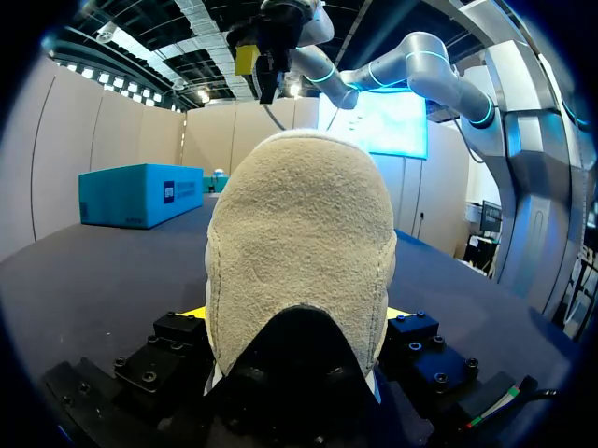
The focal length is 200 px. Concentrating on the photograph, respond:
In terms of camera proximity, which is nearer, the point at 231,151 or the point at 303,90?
the point at 231,151

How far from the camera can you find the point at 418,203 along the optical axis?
2.141 meters

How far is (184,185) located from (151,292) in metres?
0.447

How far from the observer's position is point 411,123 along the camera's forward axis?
1.265 m

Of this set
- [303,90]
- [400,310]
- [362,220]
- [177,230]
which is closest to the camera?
[362,220]

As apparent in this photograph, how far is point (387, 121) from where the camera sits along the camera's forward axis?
4.538ft

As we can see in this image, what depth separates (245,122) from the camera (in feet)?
7.046

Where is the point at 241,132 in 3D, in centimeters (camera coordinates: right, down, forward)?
(-69.2, -120.1, 218.3)

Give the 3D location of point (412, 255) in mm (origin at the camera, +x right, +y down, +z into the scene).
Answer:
(215, 50, 323)

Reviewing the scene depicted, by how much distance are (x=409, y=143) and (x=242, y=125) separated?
190.4 cm

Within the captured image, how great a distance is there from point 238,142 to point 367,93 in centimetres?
159.5

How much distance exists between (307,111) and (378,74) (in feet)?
5.847

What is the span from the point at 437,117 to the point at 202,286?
13.515ft

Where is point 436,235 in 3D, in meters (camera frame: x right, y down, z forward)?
(1.890, 0.096, 2.198)

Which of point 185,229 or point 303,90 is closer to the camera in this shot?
point 185,229

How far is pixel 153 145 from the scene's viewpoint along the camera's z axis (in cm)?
187.9

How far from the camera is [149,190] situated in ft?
1.070

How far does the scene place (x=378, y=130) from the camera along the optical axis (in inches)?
56.89

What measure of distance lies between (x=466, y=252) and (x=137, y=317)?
278.3 cm

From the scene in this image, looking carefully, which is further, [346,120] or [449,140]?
[449,140]

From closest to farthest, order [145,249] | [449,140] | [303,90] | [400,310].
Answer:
[400,310], [145,249], [449,140], [303,90]

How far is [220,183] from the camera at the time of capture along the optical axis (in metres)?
1.759

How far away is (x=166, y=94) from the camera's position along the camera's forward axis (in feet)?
11.884
